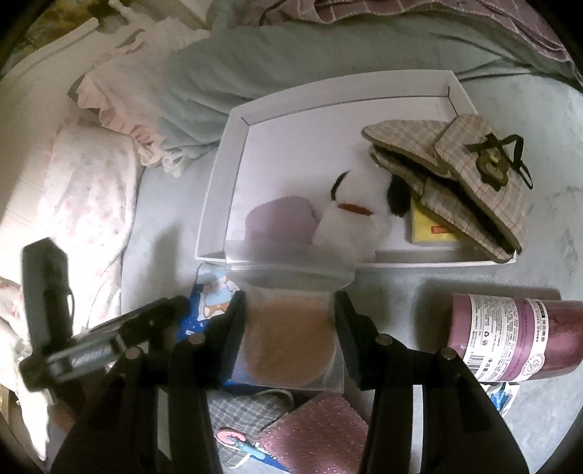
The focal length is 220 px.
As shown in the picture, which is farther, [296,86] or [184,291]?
[184,291]

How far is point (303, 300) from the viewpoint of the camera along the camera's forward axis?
0.11 m

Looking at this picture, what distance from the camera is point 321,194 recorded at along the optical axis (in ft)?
0.67

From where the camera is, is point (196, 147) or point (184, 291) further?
point (196, 147)

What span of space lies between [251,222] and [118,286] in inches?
16.40

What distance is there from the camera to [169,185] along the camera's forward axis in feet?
1.30

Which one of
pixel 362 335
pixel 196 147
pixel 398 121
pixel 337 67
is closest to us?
pixel 362 335

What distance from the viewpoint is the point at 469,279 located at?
0.12 meters

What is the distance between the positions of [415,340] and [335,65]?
0.913ft

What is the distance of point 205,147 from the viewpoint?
34.9cm

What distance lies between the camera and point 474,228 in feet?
0.34

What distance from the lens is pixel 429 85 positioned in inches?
6.27

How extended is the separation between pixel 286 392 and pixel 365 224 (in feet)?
0.46

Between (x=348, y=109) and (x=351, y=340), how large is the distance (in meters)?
0.23

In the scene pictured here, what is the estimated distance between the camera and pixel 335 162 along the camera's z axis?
0.676 feet

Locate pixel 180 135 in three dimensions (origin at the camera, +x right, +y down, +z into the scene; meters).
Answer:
(-0.185, -0.180, 0.318)

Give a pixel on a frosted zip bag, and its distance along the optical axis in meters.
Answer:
(291, 314), 0.107 meters

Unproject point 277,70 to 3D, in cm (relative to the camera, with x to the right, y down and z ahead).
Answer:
(-1.4, -21.1, 21.8)
